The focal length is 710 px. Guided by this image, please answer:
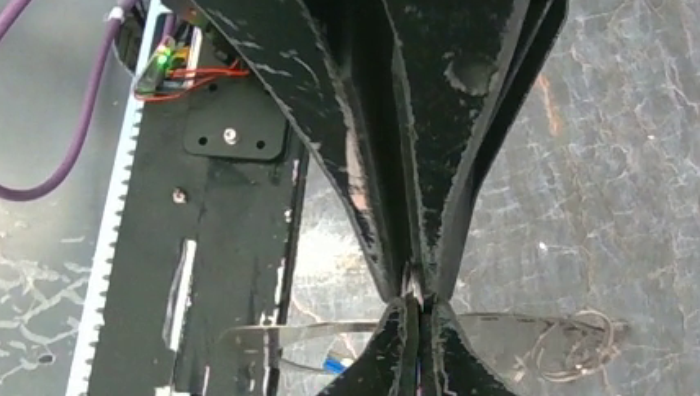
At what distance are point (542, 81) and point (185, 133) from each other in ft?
0.812

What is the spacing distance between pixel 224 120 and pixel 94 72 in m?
0.104

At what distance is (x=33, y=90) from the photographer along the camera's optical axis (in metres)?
0.532

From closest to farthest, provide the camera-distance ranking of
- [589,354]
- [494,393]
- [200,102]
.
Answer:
[494,393], [589,354], [200,102]

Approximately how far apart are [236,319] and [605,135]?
0.894ft

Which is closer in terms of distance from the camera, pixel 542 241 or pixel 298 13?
pixel 298 13

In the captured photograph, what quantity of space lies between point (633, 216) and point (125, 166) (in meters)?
0.343

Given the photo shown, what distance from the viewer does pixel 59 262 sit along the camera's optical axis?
0.488m

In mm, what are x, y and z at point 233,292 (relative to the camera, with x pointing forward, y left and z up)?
(465, 74, -61)

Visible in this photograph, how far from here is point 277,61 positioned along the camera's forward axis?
11.8cm

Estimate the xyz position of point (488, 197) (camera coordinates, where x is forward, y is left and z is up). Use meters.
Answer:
(0.461, -0.092, 0.000)

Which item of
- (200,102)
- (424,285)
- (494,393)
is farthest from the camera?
(200,102)

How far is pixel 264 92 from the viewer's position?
19.56 inches

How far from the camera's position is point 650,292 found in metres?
0.428

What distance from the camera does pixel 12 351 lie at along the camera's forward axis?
47.3cm

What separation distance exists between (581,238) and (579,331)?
6.1 cm

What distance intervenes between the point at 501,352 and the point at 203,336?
0.621ft

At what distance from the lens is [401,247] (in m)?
0.155

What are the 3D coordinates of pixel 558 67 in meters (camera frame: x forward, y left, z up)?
(0.483, -0.145, 0.090)

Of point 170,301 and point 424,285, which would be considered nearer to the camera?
point 424,285

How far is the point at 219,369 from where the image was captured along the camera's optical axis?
17.81 inches

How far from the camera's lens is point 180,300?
0.467 metres
